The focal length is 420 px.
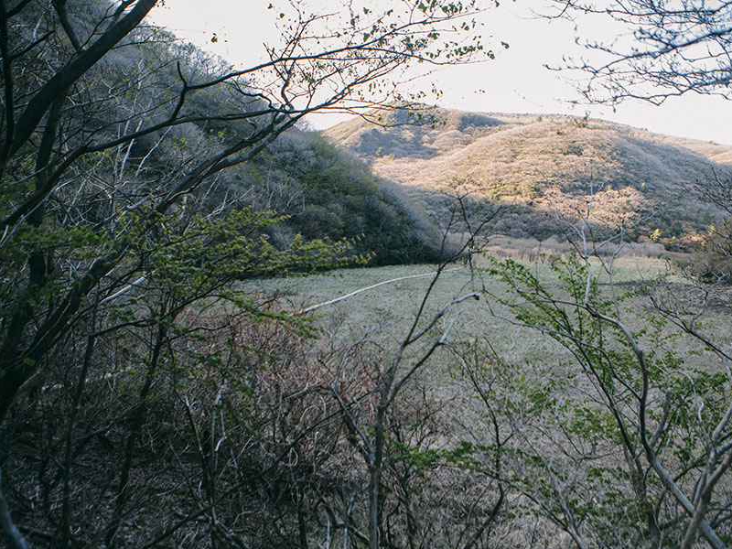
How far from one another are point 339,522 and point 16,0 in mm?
9408

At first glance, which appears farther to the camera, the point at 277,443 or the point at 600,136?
the point at 600,136

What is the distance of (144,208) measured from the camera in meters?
3.86

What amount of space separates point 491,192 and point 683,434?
4.48 m

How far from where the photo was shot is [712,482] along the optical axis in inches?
64.7

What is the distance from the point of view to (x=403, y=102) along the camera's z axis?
13.6 ft

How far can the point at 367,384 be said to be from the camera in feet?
15.3

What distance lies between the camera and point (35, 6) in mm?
7073

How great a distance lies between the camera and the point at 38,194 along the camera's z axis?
2791mm

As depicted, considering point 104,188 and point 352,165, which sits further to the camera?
point 352,165

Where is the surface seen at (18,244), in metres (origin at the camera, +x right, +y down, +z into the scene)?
(-1.79, -0.15, 2.25)

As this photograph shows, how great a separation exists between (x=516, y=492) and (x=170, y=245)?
13.6ft

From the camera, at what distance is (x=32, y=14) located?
7.85 metres

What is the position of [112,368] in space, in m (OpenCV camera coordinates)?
(-2.58, 0.96, 4.42)

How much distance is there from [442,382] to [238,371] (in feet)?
15.9

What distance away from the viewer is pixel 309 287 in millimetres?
12912

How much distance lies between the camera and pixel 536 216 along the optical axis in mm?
21404

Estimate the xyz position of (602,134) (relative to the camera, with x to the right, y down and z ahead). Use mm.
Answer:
(24958, -14818, 43760)

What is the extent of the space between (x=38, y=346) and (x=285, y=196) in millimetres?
12858

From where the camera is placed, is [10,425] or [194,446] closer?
[10,425]

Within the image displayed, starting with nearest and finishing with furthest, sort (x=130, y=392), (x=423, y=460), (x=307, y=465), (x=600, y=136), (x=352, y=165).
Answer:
1. (x=423, y=460)
2. (x=307, y=465)
3. (x=130, y=392)
4. (x=352, y=165)
5. (x=600, y=136)

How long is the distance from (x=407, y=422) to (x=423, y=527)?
105 centimetres

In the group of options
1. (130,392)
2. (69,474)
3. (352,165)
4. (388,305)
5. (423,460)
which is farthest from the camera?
(352,165)
